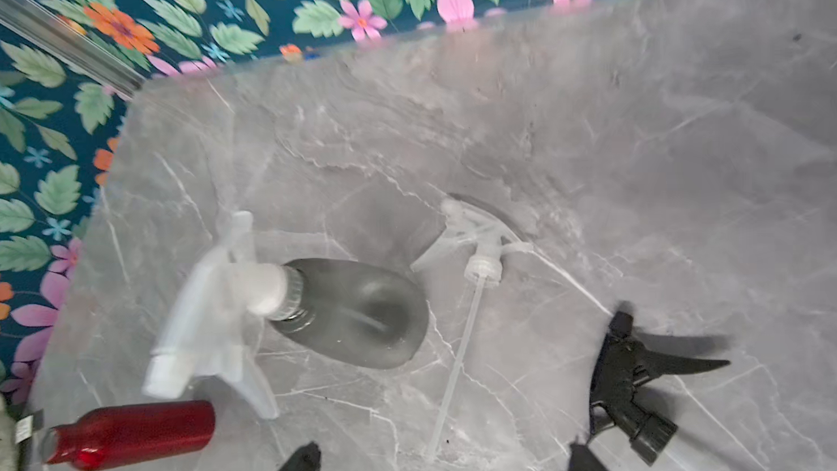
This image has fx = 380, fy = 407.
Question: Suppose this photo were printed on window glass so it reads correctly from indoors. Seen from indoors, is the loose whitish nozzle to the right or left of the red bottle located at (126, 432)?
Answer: Right

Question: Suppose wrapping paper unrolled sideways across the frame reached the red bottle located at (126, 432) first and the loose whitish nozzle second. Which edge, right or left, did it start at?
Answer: Left

